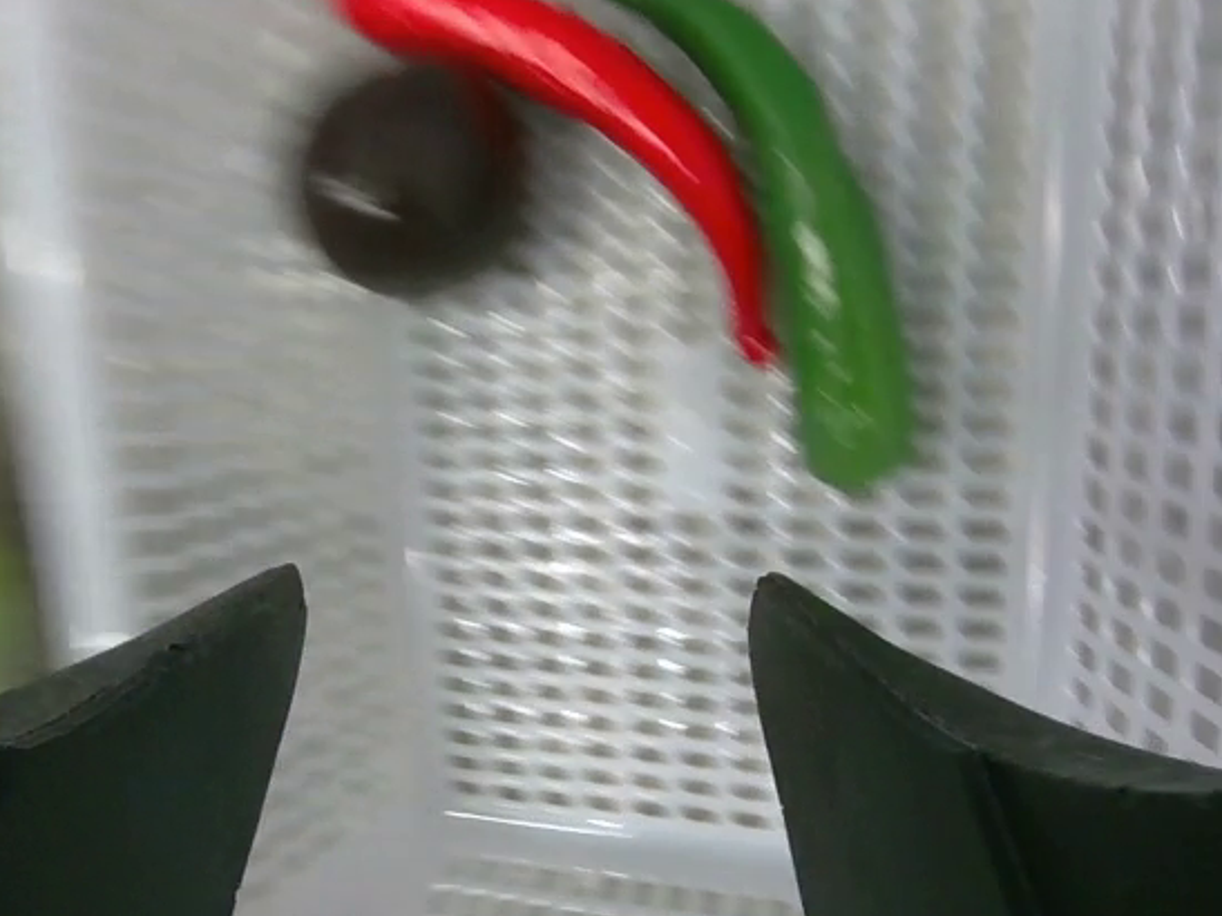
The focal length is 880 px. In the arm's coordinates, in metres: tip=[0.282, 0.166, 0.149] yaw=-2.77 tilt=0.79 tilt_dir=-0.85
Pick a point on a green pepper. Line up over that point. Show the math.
Green pepper: at (818, 215)
Where the gripper would land: (674, 490)
Error right in the picture: about 0.040 m
Error up in the picture: about 0.073 m
Picture right, in the arm's axes = (cos(yaw), sin(yaw)) = (cos(-2.77), sin(-2.77)) = (-0.932, -0.363)
Picture up, in the arm's axes = (-sin(yaw), cos(yaw)) = (0.363, -0.932)
Move = error right * picture right + error up * picture up = 0.040 * (-0.932, -0.363) + 0.073 * (0.363, -0.932) = (-0.011, -0.083) m
Goal = tip + move = (0.282, 0.166) + (-0.011, -0.083) = (0.271, 0.083) m
Length of the move = sqrt((-0.011)^2 + (-0.083)^2) = 0.084 m
Lined up already (within 0.02 m)? 0.084 >= 0.02, so no
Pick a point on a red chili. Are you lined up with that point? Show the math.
Red chili: at (436, 7)
Where the gripper would land: (674, 490)
Error right in the picture: about -0.056 m
Error up in the picture: about 0.129 m
Picture right, in the arm's axes = (cos(yaw), sin(yaw)) = (cos(-2.77), sin(-2.77)) = (-0.932, -0.363)
Picture up, in the arm's axes = (-sin(yaw), cos(yaw)) = (0.363, -0.932)
Move = error right * picture right + error up * picture up = -0.056 * (-0.932, -0.363) + 0.129 * (0.363, -0.932) = (0.099, -0.100) m
Goal = tip + move = (0.282, 0.166) + (0.099, -0.100) = (0.381, 0.066) m
Length of the move = sqrt(0.099^2 + (-0.100)^2) = 0.141 m
Lined up (within 0.02 m)? 0.141 >= 0.02, so no
